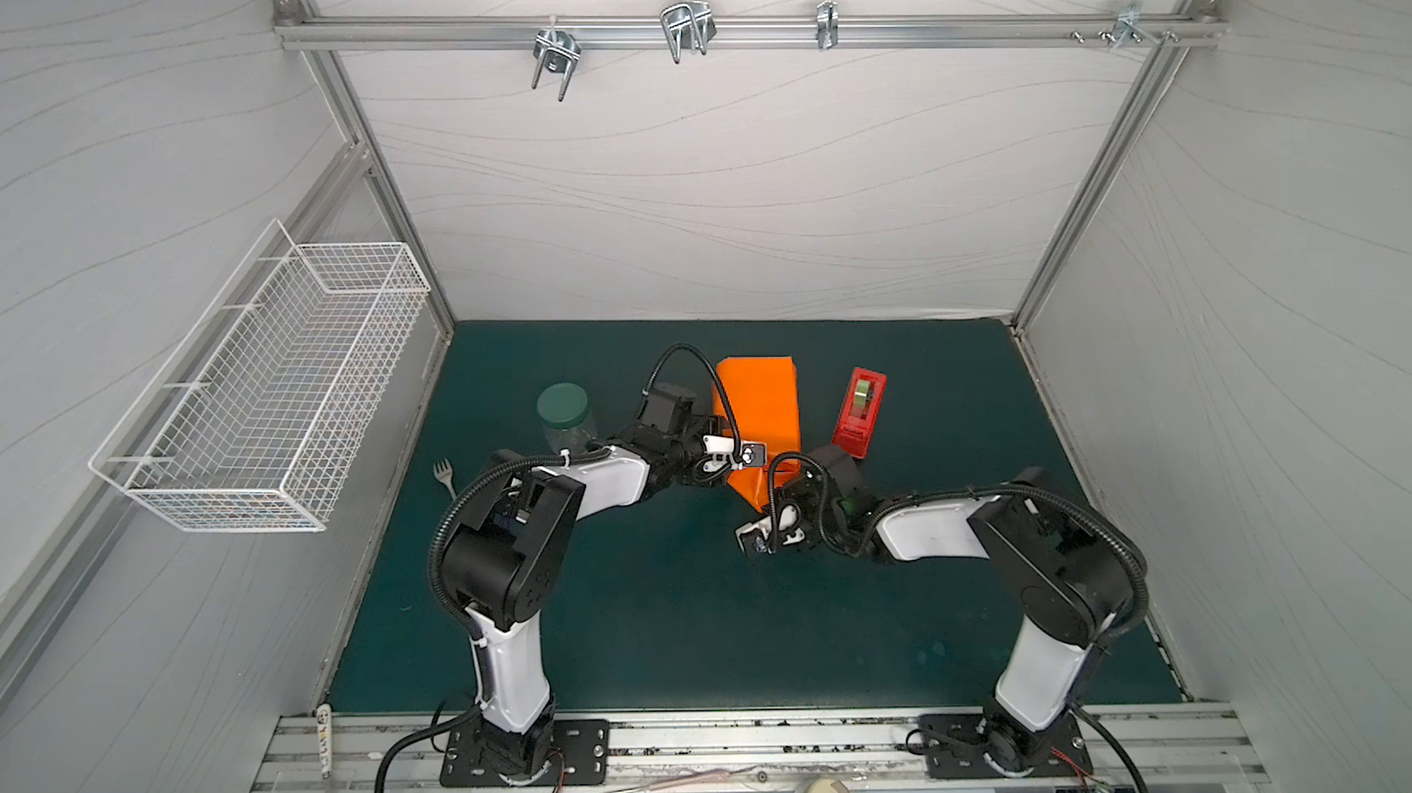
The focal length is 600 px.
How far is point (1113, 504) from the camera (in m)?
1.018
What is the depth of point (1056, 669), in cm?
56.9
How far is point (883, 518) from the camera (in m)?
0.692
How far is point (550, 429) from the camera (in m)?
0.988
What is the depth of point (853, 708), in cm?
78.6
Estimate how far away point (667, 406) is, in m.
0.785
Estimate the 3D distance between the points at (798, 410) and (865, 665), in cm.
39.9
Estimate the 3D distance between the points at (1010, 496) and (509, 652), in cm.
48.6
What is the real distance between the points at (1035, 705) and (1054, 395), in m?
0.729
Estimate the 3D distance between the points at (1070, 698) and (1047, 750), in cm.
14.1
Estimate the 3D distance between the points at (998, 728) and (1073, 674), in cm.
13.9
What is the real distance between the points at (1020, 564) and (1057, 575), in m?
0.028
